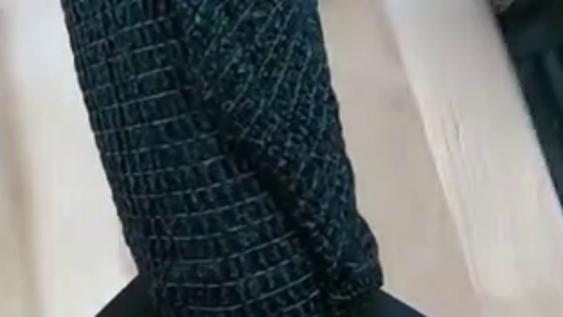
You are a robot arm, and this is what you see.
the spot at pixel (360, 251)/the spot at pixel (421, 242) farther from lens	spot at pixel (421, 242)
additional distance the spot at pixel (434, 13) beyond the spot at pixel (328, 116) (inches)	8.2
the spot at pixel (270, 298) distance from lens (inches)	2.8
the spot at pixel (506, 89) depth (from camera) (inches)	11.1
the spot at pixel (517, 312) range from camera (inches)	10.3
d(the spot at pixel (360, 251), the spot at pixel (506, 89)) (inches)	8.9
